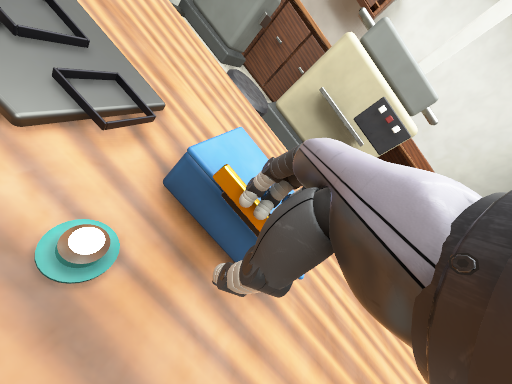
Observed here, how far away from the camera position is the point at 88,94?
0.225 m

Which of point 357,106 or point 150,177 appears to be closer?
point 150,177

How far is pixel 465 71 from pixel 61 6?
516.6cm

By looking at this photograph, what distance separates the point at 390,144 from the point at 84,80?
3.049 metres

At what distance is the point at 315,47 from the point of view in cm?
319.1

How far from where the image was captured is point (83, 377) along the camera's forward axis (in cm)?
13.2

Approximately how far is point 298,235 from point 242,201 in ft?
0.361

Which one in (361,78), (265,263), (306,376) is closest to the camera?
(265,263)

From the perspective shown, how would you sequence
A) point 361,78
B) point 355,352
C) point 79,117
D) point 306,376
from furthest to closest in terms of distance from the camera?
point 361,78 > point 355,352 > point 306,376 > point 79,117

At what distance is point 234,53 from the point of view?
3070mm

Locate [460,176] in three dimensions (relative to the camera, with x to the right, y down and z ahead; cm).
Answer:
(409.4, -31.0, 396.0)

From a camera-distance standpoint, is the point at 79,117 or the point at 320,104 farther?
the point at 320,104

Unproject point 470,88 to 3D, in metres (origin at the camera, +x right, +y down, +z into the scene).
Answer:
(3.667, -1.769, 3.382)

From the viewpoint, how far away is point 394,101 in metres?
2.356

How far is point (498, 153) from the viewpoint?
11.872 ft

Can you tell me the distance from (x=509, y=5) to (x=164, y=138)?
3994 mm

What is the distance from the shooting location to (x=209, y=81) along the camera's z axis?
499mm

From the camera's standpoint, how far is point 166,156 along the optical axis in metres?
0.278

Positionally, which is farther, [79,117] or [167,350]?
[79,117]

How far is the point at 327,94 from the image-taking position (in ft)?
7.530

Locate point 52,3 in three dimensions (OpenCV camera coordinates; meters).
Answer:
(-0.252, -0.234, 0.245)

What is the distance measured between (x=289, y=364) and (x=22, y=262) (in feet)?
0.940

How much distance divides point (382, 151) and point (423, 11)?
265.5cm
